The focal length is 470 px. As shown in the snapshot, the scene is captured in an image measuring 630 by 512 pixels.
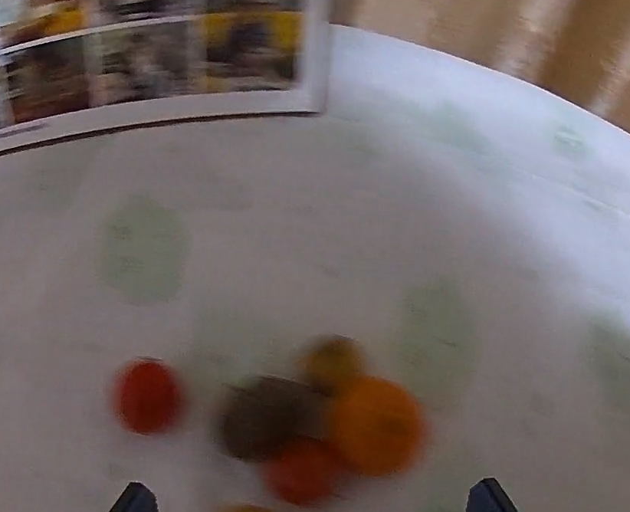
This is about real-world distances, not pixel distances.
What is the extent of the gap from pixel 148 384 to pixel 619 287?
292 millimetres

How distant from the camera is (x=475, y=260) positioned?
0.26 metres

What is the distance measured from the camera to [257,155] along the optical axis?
288 millimetres

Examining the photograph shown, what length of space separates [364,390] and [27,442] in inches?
5.71

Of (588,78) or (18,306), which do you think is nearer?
(18,306)

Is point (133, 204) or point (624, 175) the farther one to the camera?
point (624, 175)

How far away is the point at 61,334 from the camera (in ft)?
0.65

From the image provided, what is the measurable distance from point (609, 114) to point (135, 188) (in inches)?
23.37

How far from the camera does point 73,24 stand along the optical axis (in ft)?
0.79

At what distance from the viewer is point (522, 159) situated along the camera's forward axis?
13.16 inches

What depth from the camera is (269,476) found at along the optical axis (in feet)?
0.52

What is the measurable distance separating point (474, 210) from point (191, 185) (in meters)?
0.17

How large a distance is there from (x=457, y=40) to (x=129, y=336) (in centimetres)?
55.7

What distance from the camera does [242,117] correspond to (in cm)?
31.1

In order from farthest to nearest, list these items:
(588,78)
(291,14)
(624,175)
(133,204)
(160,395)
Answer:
(588,78)
(624,175)
(291,14)
(133,204)
(160,395)

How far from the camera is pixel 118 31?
0.25m

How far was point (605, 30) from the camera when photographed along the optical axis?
47.5 cm

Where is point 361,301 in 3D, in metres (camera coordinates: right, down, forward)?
(0.023, 0.022, 0.231)

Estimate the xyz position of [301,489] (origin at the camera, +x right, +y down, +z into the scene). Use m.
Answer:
(-0.005, 0.084, 0.155)

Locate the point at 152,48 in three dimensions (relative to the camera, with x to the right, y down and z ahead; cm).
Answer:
(-10.0, -13.6, 26.7)

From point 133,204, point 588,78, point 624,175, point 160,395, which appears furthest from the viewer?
point 588,78

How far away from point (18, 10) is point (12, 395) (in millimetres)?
230

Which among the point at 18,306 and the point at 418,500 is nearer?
the point at 418,500
